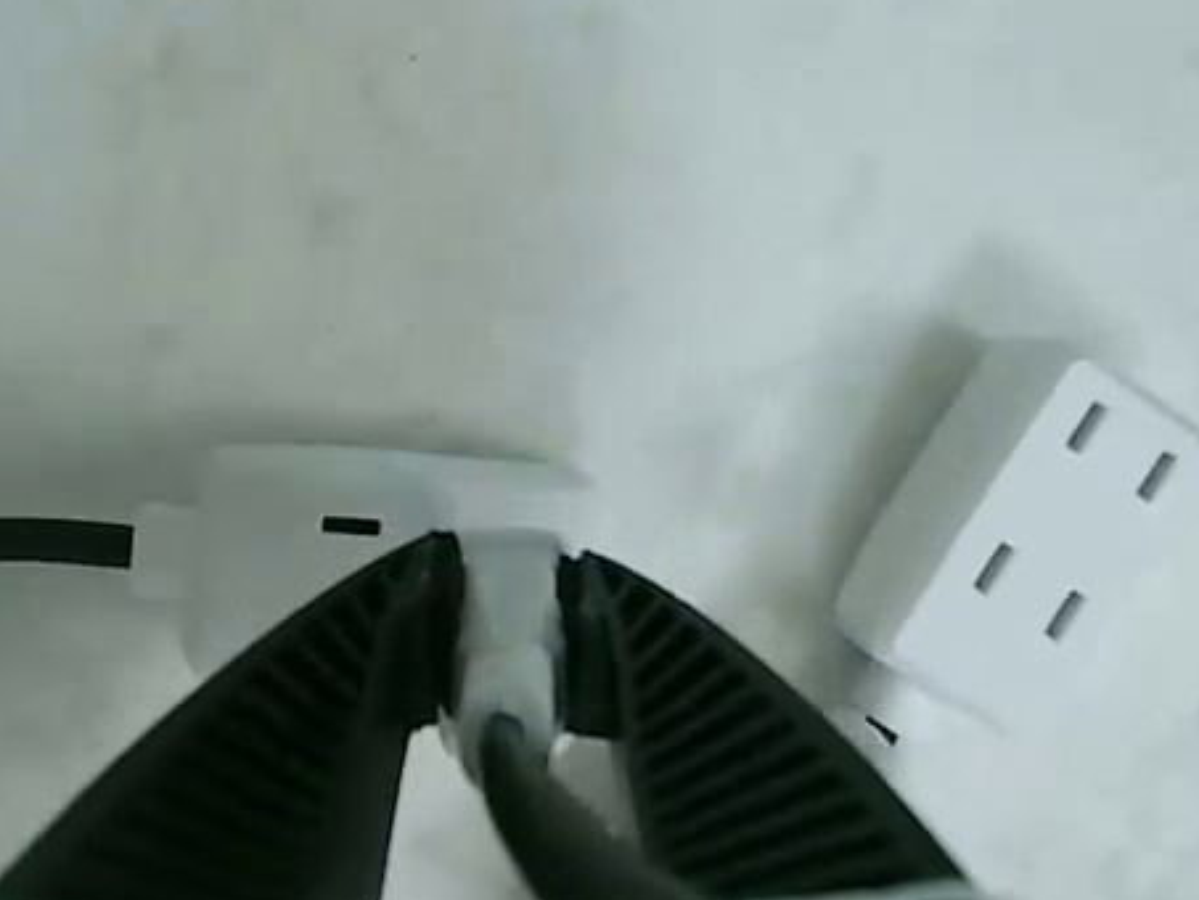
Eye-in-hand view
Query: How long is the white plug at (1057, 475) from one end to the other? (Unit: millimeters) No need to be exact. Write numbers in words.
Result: Forty-seven millimetres.
